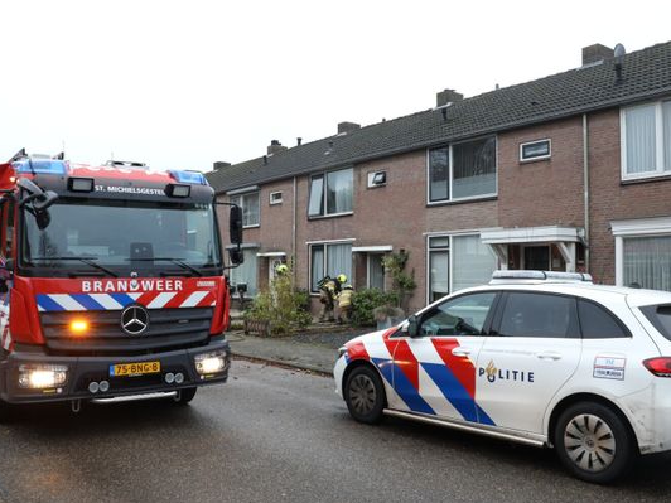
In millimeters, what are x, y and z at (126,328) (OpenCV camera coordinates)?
(-2028, 747, 6059)

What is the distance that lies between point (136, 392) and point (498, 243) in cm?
1019

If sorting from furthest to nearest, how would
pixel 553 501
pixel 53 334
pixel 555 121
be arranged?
pixel 555 121
pixel 53 334
pixel 553 501

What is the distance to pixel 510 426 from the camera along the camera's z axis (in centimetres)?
547

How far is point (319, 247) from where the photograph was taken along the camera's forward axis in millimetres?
21296

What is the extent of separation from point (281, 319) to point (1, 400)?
31.8 feet

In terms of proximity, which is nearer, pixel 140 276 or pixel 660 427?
pixel 660 427

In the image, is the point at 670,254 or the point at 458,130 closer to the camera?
the point at 670,254

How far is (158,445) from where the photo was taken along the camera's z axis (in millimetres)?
5953

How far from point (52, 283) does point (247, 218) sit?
20.0m

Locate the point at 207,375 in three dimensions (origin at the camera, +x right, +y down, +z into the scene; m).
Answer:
(-1.34, 1.29, 6.53)

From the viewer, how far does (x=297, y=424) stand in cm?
685

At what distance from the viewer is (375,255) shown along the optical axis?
19.3 m

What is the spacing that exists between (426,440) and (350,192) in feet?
47.0

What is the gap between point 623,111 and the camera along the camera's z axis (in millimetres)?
12844

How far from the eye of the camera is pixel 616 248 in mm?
12332

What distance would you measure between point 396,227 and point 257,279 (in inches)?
329

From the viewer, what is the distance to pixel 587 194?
13248 millimetres

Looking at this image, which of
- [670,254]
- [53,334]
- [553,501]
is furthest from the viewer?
[670,254]

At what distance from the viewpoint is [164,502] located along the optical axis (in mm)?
4465

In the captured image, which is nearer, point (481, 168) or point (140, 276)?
point (140, 276)

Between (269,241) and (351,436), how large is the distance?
58.7 feet

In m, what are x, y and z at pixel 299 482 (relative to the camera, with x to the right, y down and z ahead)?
(-0.28, 1.82, 4.90)
